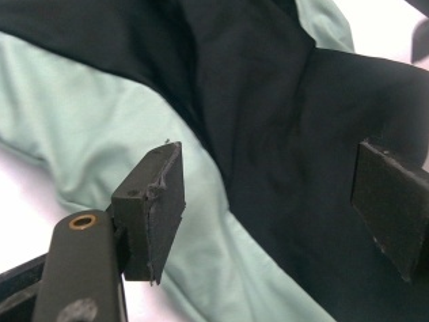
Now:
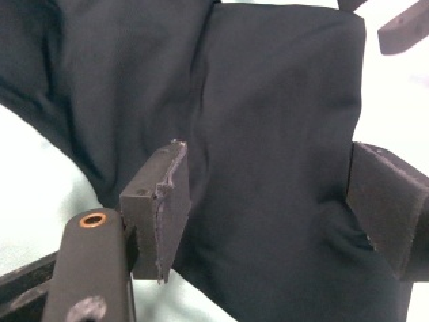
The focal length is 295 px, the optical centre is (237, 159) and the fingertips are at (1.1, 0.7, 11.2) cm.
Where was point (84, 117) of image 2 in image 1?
[212, 126]
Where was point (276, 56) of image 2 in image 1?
[362, 100]
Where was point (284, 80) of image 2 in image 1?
[368, 122]
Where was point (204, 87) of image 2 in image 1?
[300, 116]
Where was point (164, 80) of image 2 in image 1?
[271, 106]
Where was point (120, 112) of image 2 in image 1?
[237, 126]
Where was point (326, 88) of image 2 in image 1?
[403, 136]
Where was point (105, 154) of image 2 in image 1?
[225, 158]
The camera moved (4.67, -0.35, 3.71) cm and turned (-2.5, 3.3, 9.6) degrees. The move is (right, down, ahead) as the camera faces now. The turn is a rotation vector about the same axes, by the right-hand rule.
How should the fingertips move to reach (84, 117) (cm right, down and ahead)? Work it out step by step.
Match in image 1: (212, 126)
Lens distortion: small
Without the rotation = (212, 126) rotated by (2.5, -3.3, -9.6) degrees = (188, 119)
Parallax in x = 188 - 84 = 104 px
Pixels from centre = 188 - 237 = -49 px
Depth = (focal length * move right - pixels from centre * move ahead) / parallax = (295 * 4.67 - (-49) * 3.71) / 104 = (1377.65 - (-181.79)) / 104 = 1559.44 / 104 = 15.0 cm
Right of the camera = (x - centre x) * depth / focal length = (84 - 237) * 15.0 / 295 = -7.8 cm
Down from the camera = (y - centre y) * depth / focal length = (117 - 159) * 15.0 / 295 = -2.1 cm
Offset = (right, down, depth) - fingertips = (-7.8, -2.1, 15.0) - (1.1, 0.7, 11.2) = (-8.9, -2.8, 3.8) cm
Would closing now pinch that exact spot? no
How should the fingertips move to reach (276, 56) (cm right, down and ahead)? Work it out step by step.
Match in image 1: (362, 100)
Lens distortion: small
Without the rotation = (362, 100) rotated by (2.5, -3.3, -9.6) degrees = (331, 69)
Parallax in x = 331 - 276 = 55 px
Pixels from centre = 331 - 237 = 94 px
Depth = (focal length * move right - pixels from centre * move ahead) / parallax = (295 * 4.67 - 94 * 3.71) / 55 = (1377.65 - 348.74) / 55 = 1028.91 / 55 = 18.7 cm
Right of the camera = (x - centre x) * depth / focal length = (276 - 237) * 18.7 / 295 = 2.5 cm
Down from the camera = (y - centre y) * depth / focal length = (56 - 159) * 18.7 / 295 = -6.5 cm
Offset = (right, down, depth) - fingertips = (2.5, -6.5, 18.7) - (1.1, 0.7, 11.2) = (1.4, -7.2, 7.5) cm
Would closing now pinch that exact spot? no
